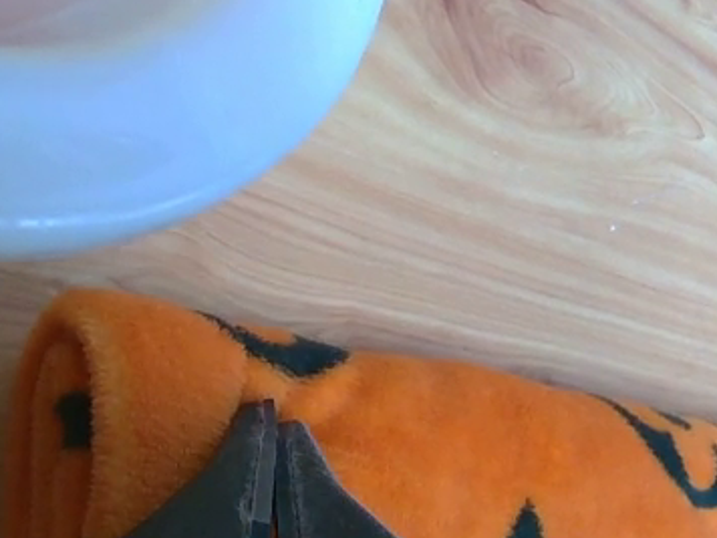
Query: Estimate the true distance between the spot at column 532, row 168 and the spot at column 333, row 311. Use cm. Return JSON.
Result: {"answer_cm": 9.7}
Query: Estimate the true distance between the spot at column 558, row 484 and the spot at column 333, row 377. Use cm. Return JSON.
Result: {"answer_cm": 6.9}
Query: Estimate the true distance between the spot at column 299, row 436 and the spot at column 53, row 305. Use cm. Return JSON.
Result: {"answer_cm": 5.1}
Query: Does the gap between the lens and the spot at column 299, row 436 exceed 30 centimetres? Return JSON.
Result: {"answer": false}
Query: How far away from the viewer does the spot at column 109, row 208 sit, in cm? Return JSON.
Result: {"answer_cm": 10.0}
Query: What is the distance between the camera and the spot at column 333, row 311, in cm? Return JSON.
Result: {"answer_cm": 19.9}
